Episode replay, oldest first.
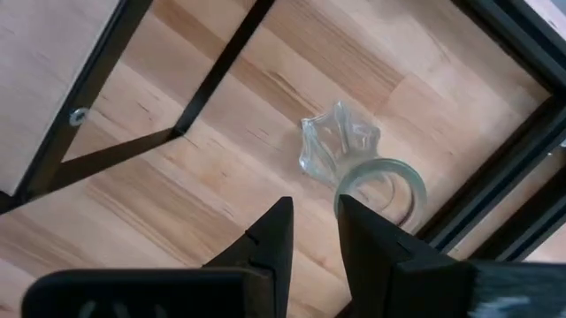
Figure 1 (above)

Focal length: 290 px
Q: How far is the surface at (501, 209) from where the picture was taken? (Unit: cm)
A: 24.3 cm
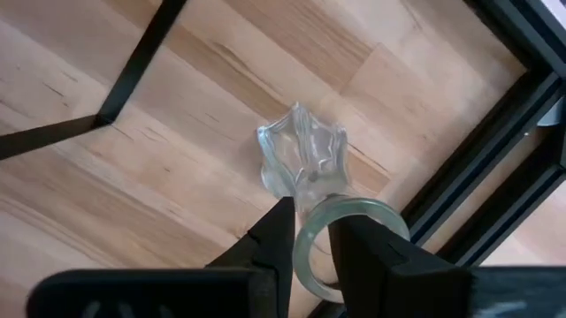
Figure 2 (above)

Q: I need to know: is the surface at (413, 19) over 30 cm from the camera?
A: no
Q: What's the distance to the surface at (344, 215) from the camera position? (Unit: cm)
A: 8.9 cm
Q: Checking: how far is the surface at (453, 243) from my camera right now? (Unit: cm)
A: 23.7 cm
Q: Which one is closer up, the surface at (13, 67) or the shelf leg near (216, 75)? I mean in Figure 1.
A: the surface at (13, 67)
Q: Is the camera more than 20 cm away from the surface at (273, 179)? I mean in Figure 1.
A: yes
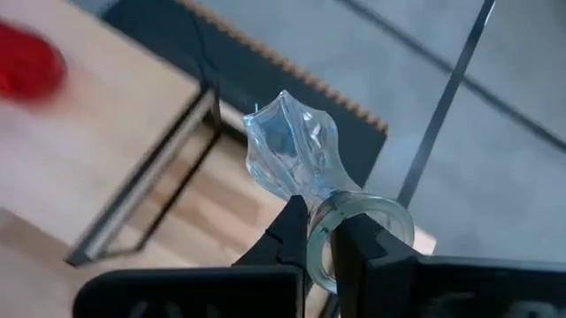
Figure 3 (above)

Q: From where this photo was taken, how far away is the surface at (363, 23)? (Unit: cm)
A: 165.1 cm
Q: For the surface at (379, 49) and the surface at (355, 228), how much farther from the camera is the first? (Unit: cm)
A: 155.6 cm
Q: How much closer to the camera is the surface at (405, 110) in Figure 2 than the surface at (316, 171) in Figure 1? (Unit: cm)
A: 3.6 cm
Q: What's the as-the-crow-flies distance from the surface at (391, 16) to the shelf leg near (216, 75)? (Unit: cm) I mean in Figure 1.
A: 13.9 cm
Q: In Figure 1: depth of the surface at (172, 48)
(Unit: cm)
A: 21.9 cm
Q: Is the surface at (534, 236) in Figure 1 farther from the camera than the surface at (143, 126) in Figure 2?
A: yes
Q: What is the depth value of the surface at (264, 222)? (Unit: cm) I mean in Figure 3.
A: 44.0 cm
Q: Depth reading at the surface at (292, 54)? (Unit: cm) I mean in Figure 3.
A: 150.4 cm
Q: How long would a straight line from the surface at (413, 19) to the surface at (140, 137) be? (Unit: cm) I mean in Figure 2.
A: 20.1 cm
